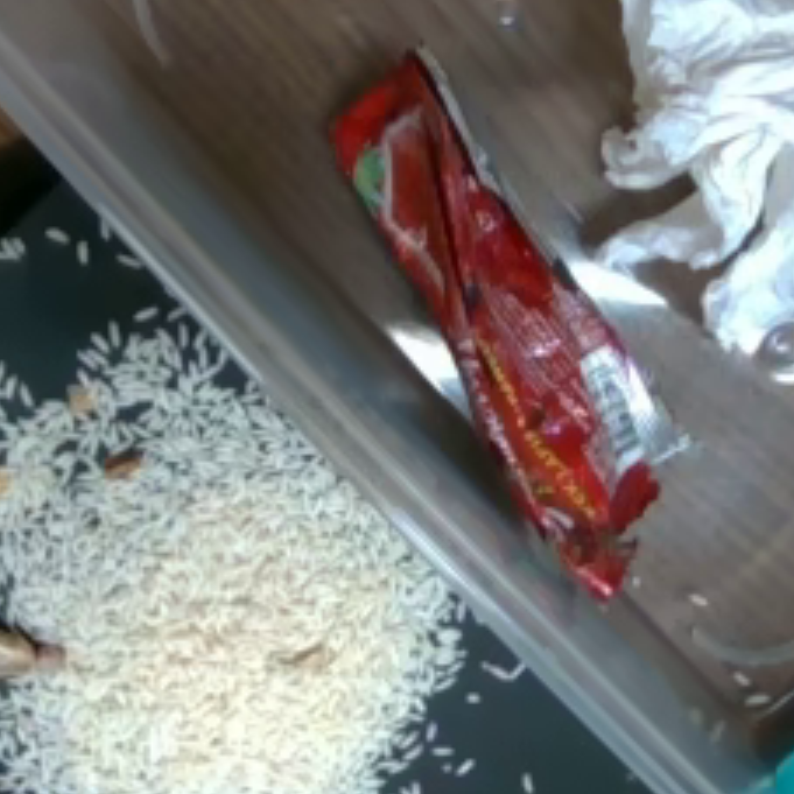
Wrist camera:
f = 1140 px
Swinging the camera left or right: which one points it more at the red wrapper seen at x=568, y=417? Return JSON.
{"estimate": "right"}
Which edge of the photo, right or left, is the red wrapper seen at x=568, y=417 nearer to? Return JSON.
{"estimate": "right"}
